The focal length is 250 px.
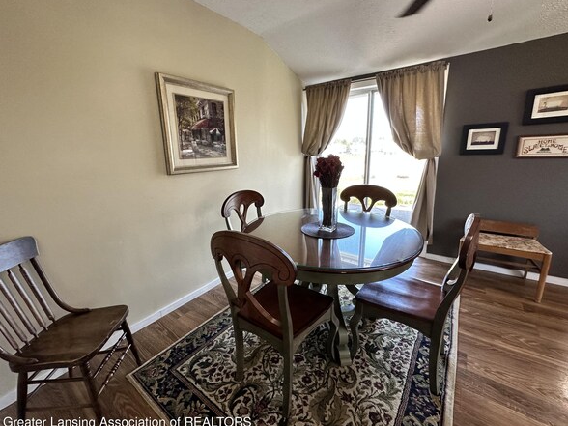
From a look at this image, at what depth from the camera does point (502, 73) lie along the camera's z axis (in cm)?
249

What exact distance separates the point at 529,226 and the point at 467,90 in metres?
1.54

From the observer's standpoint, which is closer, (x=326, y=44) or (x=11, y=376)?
(x=11, y=376)

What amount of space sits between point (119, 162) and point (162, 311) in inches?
50.1

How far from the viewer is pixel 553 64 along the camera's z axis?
7.53 ft

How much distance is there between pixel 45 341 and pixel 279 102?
9.93ft

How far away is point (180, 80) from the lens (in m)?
1.92

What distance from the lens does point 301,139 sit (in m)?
3.70

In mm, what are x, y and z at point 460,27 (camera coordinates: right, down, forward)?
(1584, -1672, 2259)

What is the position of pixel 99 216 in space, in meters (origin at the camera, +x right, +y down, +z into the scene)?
(-1.23, 0.03, 1.62)

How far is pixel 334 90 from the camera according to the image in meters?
3.33

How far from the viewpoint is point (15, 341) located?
1.26 meters

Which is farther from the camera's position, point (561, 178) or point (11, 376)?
point (561, 178)

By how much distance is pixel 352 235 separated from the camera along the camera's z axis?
5.70 ft

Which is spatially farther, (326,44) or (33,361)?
(326,44)

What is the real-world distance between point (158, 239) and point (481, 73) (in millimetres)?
3510

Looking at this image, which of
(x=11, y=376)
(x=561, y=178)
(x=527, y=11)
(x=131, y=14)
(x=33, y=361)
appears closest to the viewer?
(x=33, y=361)

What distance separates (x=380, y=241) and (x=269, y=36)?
96.5 inches

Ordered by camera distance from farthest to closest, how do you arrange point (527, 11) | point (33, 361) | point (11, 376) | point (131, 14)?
point (527, 11)
point (131, 14)
point (11, 376)
point (33, 361)

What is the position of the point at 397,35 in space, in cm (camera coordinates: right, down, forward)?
(110, -172, 241)

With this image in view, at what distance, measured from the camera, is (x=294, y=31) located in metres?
2.54

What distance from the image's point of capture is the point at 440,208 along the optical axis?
119 inches

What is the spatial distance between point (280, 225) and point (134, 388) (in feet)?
4.50
